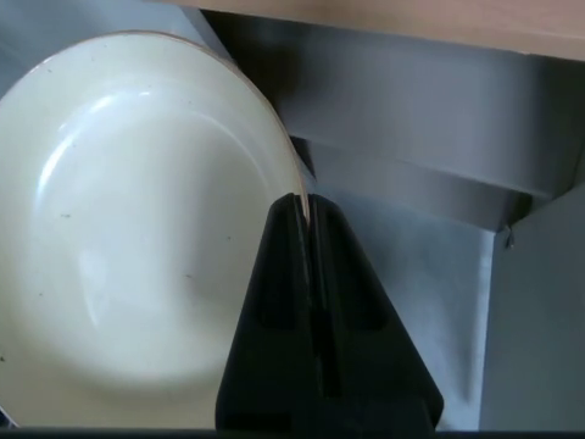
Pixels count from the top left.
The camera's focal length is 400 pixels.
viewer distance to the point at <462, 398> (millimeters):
828
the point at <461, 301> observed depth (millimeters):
850
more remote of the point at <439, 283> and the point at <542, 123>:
point at <439, 283>
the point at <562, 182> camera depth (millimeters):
504
